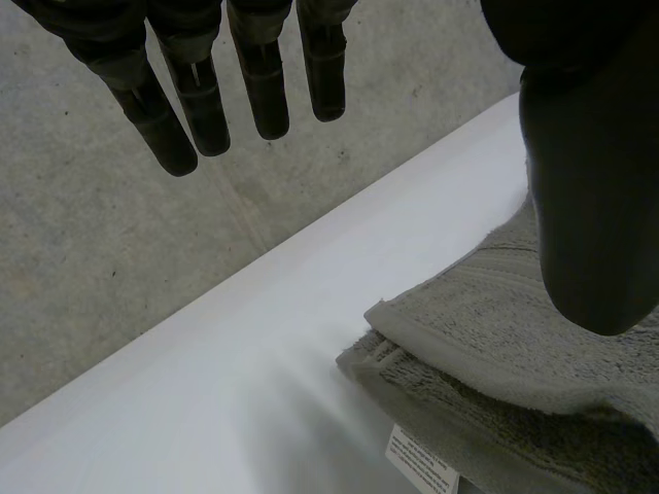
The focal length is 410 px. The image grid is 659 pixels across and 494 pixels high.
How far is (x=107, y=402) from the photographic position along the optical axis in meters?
0.431

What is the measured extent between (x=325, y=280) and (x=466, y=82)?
62.4cm

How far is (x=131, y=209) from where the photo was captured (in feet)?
1.932

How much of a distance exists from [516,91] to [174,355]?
875 millimetres

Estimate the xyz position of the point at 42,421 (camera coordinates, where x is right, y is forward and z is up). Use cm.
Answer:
(-34.7, 48.2, -20.6)

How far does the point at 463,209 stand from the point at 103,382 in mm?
478

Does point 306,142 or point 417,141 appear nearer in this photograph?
point 306,142

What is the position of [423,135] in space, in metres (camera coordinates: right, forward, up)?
(0.184, 0.798, 0.228)

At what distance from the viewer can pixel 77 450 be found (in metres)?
0.366

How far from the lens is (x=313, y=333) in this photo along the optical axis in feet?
1.111

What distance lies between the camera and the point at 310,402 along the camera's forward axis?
0.259 m

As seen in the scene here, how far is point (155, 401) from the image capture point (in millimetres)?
372

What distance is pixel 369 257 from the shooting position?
42.7cm

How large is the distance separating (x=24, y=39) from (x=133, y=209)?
0.812 ft

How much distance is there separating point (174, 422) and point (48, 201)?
398 mm

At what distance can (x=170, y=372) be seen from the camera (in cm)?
42.1

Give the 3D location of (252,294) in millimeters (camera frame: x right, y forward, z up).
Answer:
(-98, 512, -56)

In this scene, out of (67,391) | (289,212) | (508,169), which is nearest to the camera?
(508,169)

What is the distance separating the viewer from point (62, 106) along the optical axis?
54.1cm

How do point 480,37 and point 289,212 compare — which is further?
point 480,37

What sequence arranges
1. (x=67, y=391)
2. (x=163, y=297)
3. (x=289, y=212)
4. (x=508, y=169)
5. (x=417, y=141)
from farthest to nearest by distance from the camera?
(x=417, y=141) → (x=289, y=212) → (x=163, y=297) → (x=67, y=391) → (x=508, y=169)

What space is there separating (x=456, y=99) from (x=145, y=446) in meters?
0.800

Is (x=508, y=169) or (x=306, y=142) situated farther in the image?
(x=306, y=142)
